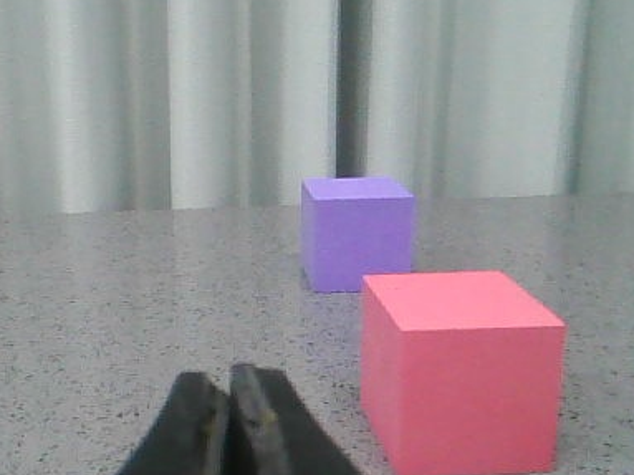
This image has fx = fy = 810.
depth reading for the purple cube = 49.5 cm
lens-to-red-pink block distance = 29.4 cm
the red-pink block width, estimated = 8.1 cm
